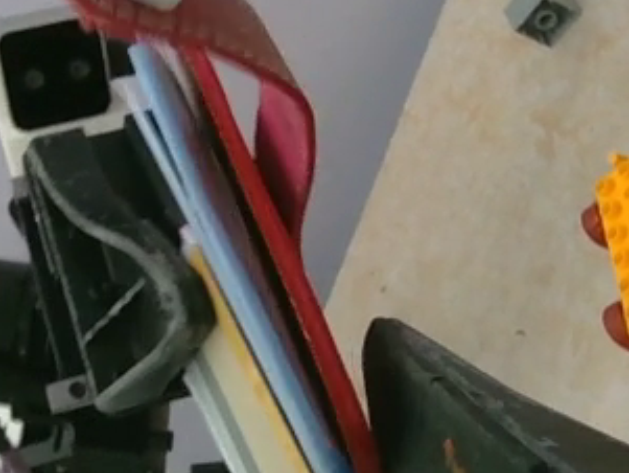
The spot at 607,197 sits 20 in from the camera.
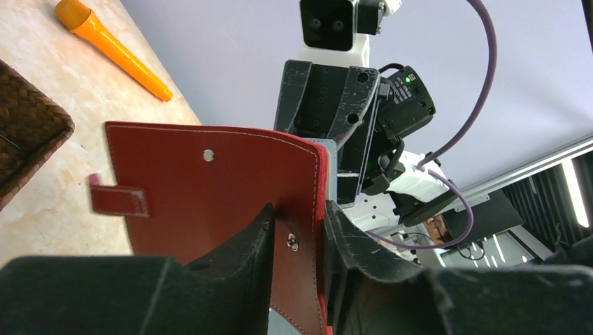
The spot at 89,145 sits 17 in from the camera.
